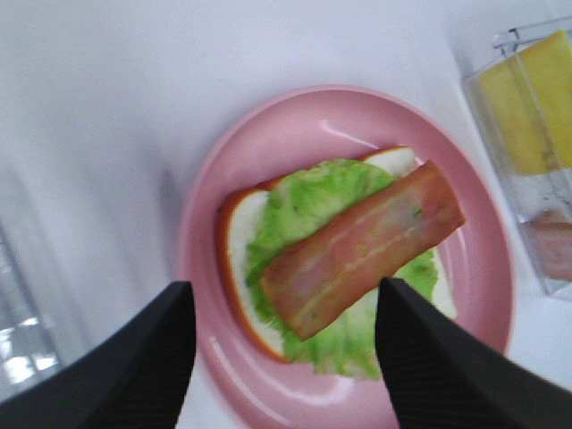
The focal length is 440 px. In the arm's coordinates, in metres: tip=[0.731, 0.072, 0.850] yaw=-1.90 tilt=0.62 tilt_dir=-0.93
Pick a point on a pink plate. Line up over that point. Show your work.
Pink plate: at (308, 125)
Spot straight below the gripper: (196, 284)
Error right in the picture ~ 0.064 m
Error up in the picture ~ 0.092 m
Picture right, in the arm's axes = (cos(yaw), sin(yaw)) = (cos(-1.90), sin(-1.90)) = (-0.323, -0.946)
Picture up, in the arm's axes = (-sin(yaw), cos(yaw)) = (0.946, -0.323)
Move = error right * picture right + error up * picture up = 0.064 * (-0.323, -0.946) + 0.092 * (0.946, -0.323) = (0.066, -0.090) m
Goal = tip + move = (0.731, 0.072) + (0.066, -0.090) = (0.797, -0.018) m
Length of the move = sqrt(0.066**2 + (-0.090)**2) = 0.112 m
Lined up before moving (within 0.02 m)? 0.112 >= 0.02, so no
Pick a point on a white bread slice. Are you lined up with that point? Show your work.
White bread slice: at (241, 212)
Spot straight below the gripper: (196, 284)
Error right in the picture ~ 0.019 m
Error up in the picture ~ 0.037 m
Picture right, in the arm's axes = (cos(yaw), sin(yaw)) = (cos(-1.90), sin(-1.90)) = (-0.323, -0.946)
Picture up, in the arm's axes = (-sin(yaw), cos(yaw)) = (0.946, -0.323)
Move = error right * picture right + error up * picture up = 0.019 * (-0.323, -0.946) + 0.037 * (0.946, -0.323) = (0.029, -0.030) m
Goal = tip + move = (0.731, 0.072) + (0.029, -0.030) = (0.760, 0.042) m
Length of the move = sqrt(0.029**2 + (-0.030)**2) = 0.042 m
Lined up (within 0.02 m)? 0.042 >= 0.02, so no
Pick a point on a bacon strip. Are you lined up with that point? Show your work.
Bacon strip: at (323, 273)
Spot straight below the gripper: (196, 284)
Error right in the picture ~ 0.059 m
Error up in the picture ~ 0.006 m
Picture right, in the arm's axes = (cos(yaw), sin(yaw)) = (cos(-1.90), sin(-1.90)) = (-0.323, -0.946)
Picture up, in the arm's axes = (-sin(yaw), cos(yaw)) = (0.946, -0.323)
Move = error right * picture right + error up * picture up = 0.059 * (-0.323, -0.946) + 0.006 * (0.946, -0.323) = (-0.013, -0.058) m
Goal = tip + move = (0.731, 0.072) + (-0.013, -0.058) = (0.718, 0.014) m
Length of the move = sqrt((-0.013)**2 + (-0.058)**2) = 0.059 m
Lined up (within 0.02 m)? 0.059 >= 0.02, so no
